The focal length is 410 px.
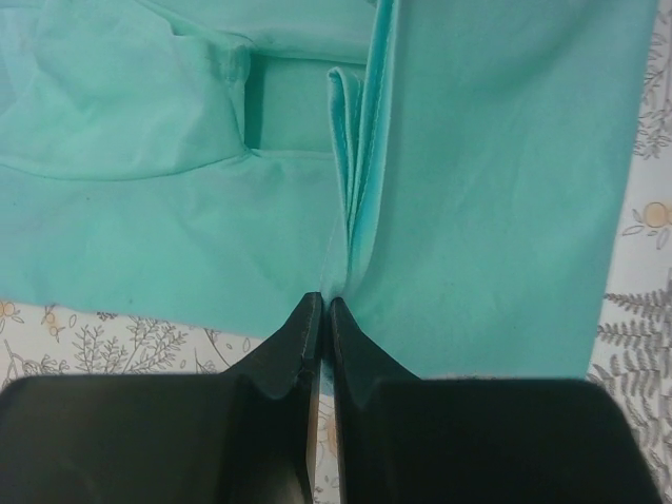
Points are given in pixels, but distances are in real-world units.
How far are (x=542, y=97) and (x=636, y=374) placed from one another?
0.495ft

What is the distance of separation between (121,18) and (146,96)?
54 millimetres

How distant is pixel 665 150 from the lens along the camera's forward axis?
211 millimetres

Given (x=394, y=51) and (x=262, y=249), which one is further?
(x=262, y=249)

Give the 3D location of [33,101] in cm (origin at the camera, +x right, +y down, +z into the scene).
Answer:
(-20.0, -9.9, 26.6)

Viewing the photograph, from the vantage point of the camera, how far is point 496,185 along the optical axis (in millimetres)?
210

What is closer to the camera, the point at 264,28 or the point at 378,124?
the point at 378,124

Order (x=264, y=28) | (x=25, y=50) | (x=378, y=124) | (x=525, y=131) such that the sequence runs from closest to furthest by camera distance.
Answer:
(x=378, y=124) < (x=525, y=131) < (x=264, y=28) < (x=25, y=50)

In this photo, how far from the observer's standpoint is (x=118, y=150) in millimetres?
259

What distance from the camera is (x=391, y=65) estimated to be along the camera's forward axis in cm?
18.9

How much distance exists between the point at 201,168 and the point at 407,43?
0.137 m

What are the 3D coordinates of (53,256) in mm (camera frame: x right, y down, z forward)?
(-190, 3, 270)

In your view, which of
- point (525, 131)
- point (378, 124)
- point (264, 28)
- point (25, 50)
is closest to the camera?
point (378, 124)

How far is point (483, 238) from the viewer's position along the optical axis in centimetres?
21.2

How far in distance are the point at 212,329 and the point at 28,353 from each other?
13.9cm

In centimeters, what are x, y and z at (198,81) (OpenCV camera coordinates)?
(-7.9, -9.8, 23.6)

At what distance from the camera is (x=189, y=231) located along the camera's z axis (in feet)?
0.835

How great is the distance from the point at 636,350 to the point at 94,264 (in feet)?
1.056

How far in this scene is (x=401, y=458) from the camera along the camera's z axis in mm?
29

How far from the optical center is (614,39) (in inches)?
7.91

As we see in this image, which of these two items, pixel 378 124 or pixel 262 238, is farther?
pixel 262 238

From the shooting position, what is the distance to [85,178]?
0.265m

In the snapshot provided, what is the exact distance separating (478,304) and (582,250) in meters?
0.060
